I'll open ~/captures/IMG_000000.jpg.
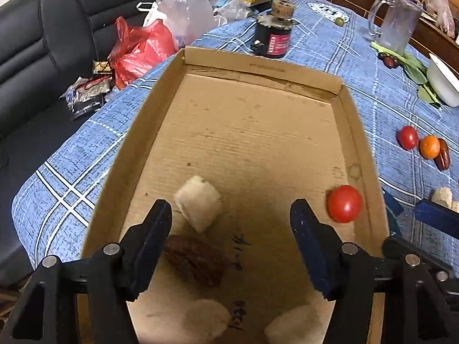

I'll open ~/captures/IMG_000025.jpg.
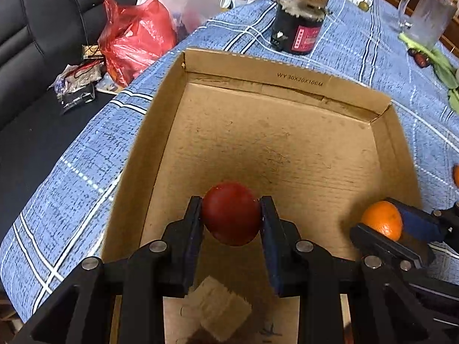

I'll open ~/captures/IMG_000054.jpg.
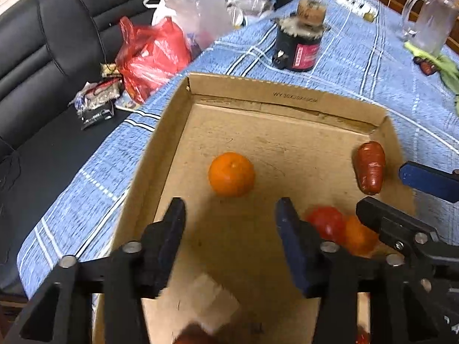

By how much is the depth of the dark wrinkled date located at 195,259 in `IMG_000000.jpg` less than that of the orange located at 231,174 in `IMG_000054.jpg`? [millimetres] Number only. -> 32
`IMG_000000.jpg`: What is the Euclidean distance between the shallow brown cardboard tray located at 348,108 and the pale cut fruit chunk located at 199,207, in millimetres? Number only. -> 199
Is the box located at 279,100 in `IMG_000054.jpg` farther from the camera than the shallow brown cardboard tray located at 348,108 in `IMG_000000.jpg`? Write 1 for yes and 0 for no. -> 0
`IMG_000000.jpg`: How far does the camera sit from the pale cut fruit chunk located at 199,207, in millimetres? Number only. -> 142
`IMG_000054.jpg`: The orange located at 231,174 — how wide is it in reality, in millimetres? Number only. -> 34
